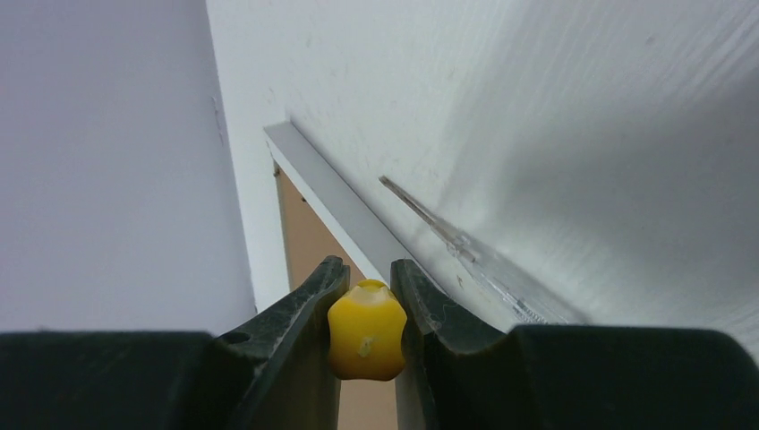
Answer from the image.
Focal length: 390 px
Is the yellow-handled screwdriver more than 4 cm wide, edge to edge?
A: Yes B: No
B: No
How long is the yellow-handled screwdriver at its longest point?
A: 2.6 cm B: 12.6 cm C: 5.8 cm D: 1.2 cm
A: 2.6 cm
